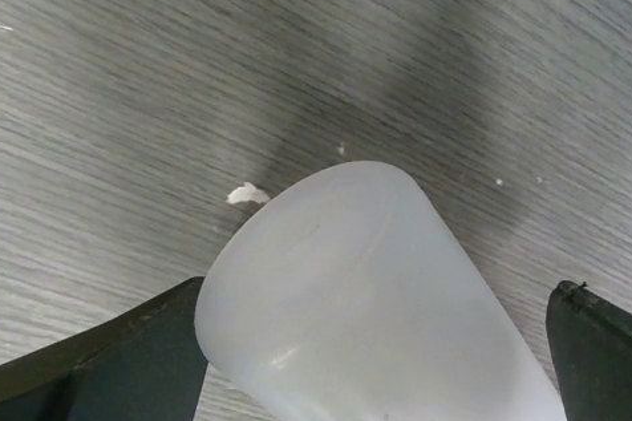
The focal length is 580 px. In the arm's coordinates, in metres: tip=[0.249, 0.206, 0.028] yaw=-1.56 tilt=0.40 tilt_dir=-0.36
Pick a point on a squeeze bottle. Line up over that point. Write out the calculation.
Squeeze bottle: at (364, 352)
Spot straight below the gripper: (377, 289)
Gap right in the image ≈ -0.007 m
Gap up in the image ≈ 0.004 m
Image right, in the arm's axes = (cos(yaw), sin(yaw)) = (cos(-1.56), sin(-1.56)) = (0.011, -1.000)
Image up, in the arm's axes = (-sin(yaw), cos(yaw)) = (1.000, 0.011)
Move = gap right × image right + gap up × image up = -0.007 × (0.011, -1.000) + 0.004 × (1.000, 0.011) = (0.004, 0.007) m
Goal = tip + move = (0.249, 0.206) + (0.004, 0.007) = (0.253, 0.213) m
Length of the move = √(0.004² + 0.007²) = 0.008 m
Lined up to begin with (within 0.02 m)? 0.008 < 0.02, so yes
